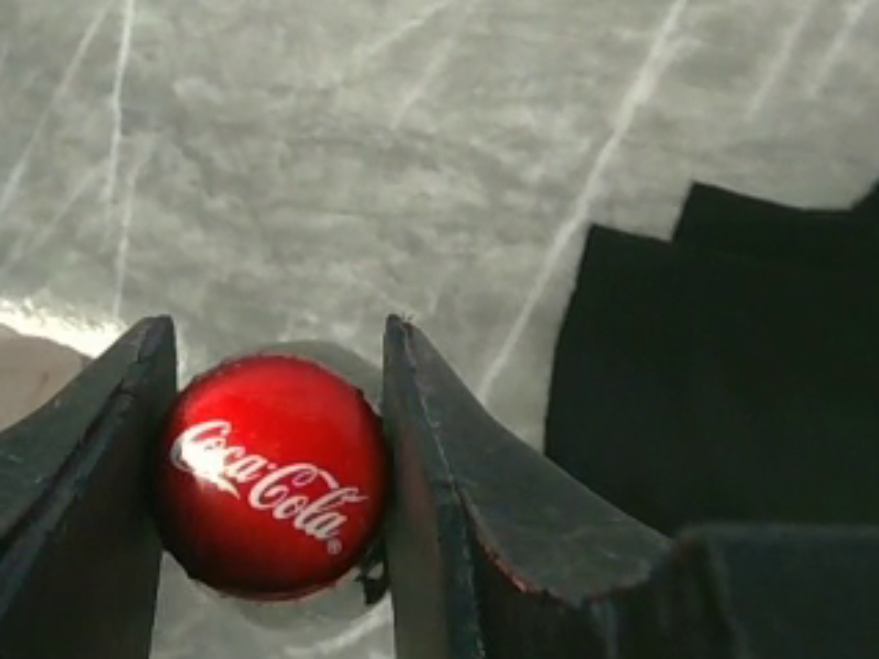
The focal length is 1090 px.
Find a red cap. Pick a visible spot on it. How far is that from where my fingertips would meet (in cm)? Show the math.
Where the fingertips would meet: at (277, 347), depth: about 14.9 cm
Red cap: at (274, 464), depth: about 11.8 cm
Forward = object depth - fingertip depth = 11.8 - 14.9 = -3.1 cm
Right of the fingertips: about 0.1 cm
Down from the fingertips: about 0.9 cm
Total distance = sqrt(forward^2 + right^2 + down^2) = sqrt((-3.1)^2 + 0.1^2 + 0.9^2) = 3.2 cm
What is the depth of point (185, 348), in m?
0.41
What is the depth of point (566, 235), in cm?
41.1
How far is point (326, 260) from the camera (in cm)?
41.1
